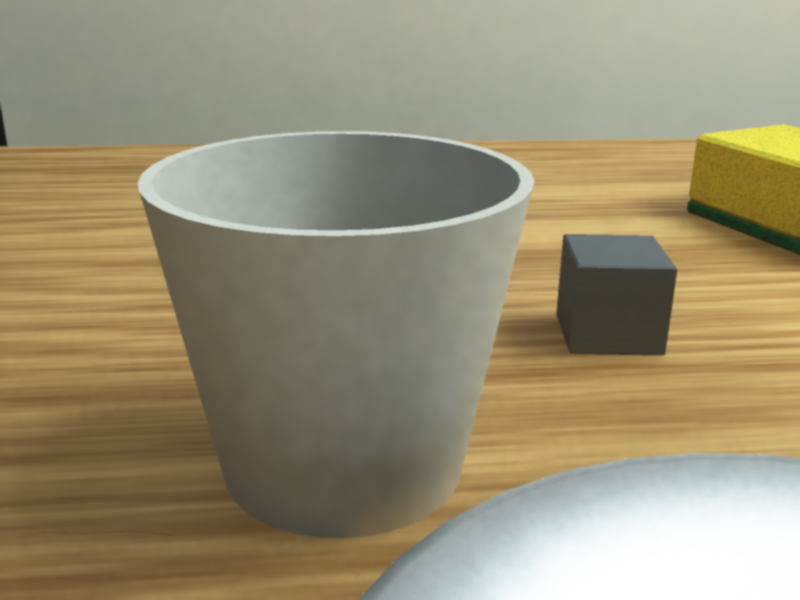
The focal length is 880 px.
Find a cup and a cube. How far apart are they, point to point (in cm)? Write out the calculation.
Cup: pixel (338, 318), depth: about 16.8 cm
Cube: pixel (615, 294), depth: about 28.0 cm
Difference in the image plane: about 8.1 cm
Depth difference = 28.0 - 16.8 = 11.2 cm
Total distance = sqrt(difference in the image plane^2 + depth difference^2) = sqrt(8.1^2 + 11.2^2) = 13.8 cm
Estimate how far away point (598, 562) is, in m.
0.18
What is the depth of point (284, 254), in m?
0.16
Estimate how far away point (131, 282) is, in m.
0.34
